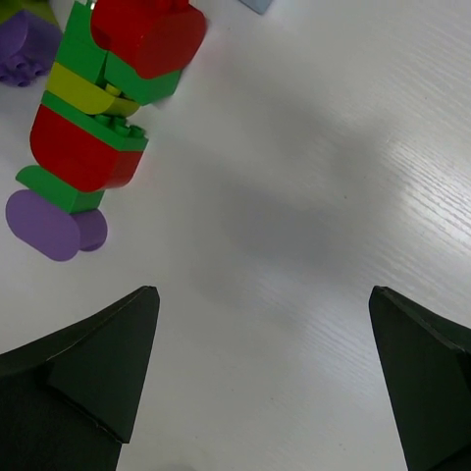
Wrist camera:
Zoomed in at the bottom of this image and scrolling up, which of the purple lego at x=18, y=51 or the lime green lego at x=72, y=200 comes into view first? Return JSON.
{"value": "the lime green lego"}
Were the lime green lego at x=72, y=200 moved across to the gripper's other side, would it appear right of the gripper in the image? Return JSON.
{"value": "yes"}
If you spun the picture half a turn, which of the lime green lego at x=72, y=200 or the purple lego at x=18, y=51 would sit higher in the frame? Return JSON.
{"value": "the lime green lego"}
